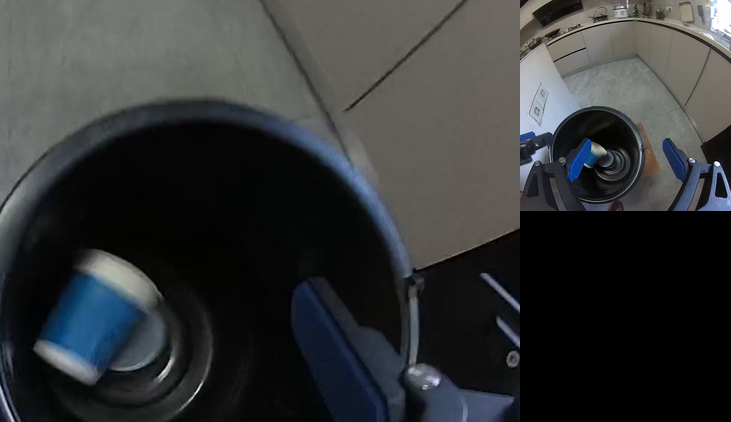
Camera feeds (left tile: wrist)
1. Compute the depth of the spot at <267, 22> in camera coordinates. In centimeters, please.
Around 128.7 centimeters.
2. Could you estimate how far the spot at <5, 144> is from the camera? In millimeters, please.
Around 818 millimeters.
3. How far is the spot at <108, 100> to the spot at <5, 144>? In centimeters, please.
About 25.8 centimeters.
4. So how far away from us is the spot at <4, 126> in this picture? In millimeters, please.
827 millimeters.
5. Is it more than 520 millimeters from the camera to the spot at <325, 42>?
yes
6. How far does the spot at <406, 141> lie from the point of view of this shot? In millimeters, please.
About 1041 millimeters.
